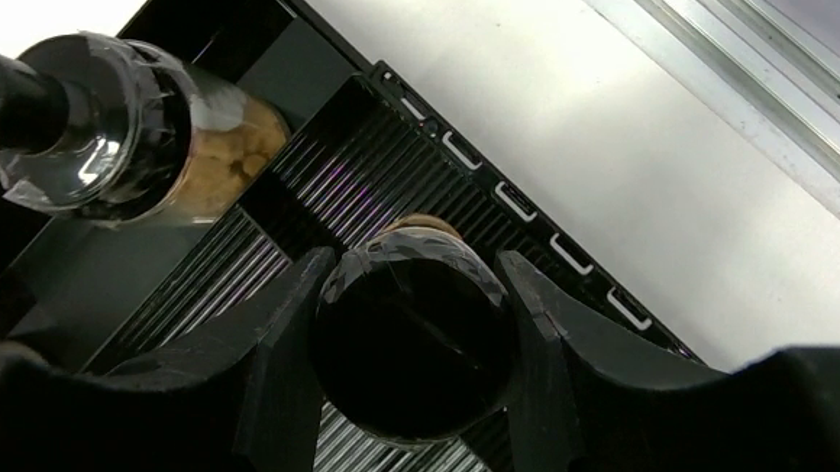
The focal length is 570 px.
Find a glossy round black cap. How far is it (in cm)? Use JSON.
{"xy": [10, 109], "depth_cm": 14.0}
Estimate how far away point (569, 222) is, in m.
0.25
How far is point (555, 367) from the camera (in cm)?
8.1
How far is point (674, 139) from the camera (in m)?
0.25
